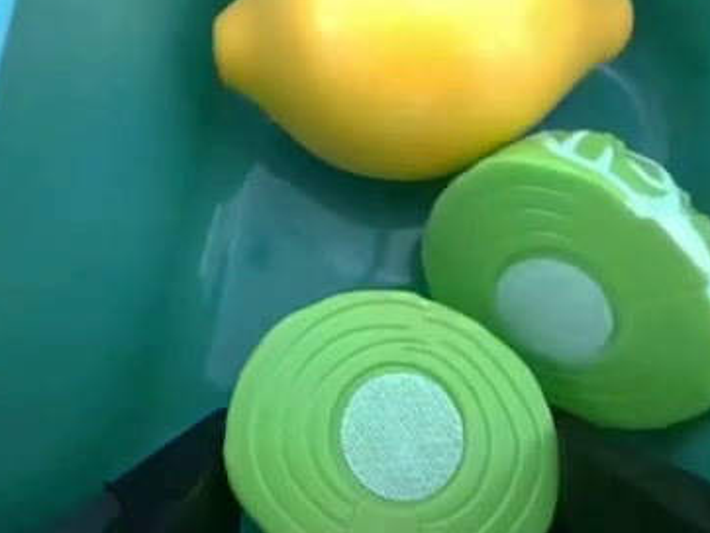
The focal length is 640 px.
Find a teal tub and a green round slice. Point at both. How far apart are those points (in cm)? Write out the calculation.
Teal tub: pixel (150, 226), depth ≈ 11.1 cm
Green round slice: pixel (393, 439), depth ≈ 8.9 cm
Offset across the image ≈ 5.2 cm
Depth offset = 11.1 − 8.9 = 2.2 cm
Straight-line distance = √(offset across the image² + depth offset²) = √(5.2² + 2.2²) = 5.6 cm
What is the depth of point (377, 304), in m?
0.091
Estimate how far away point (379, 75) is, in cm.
8.3
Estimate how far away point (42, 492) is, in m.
0.091
